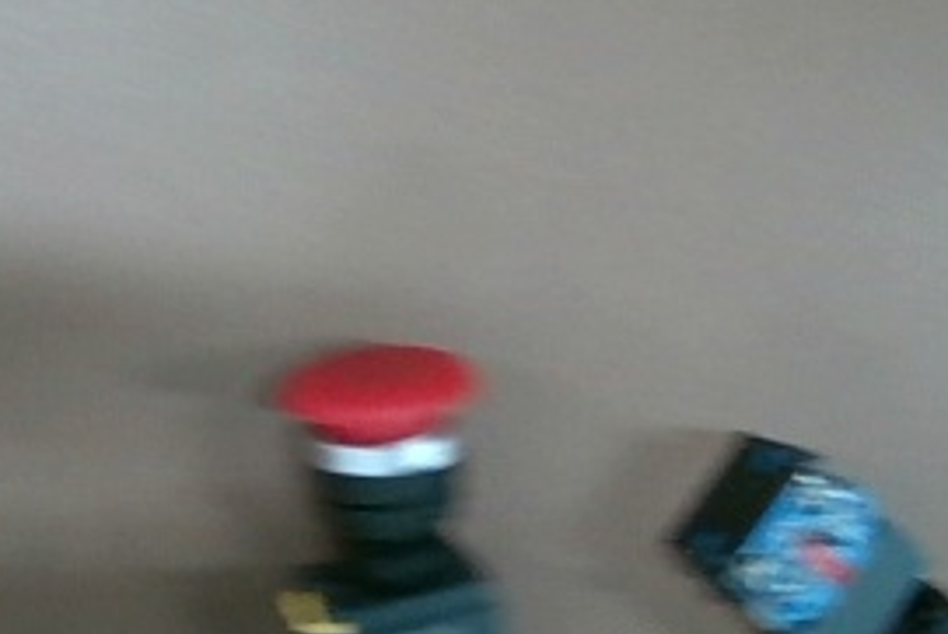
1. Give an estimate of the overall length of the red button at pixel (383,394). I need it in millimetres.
41
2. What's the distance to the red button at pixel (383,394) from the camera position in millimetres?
283
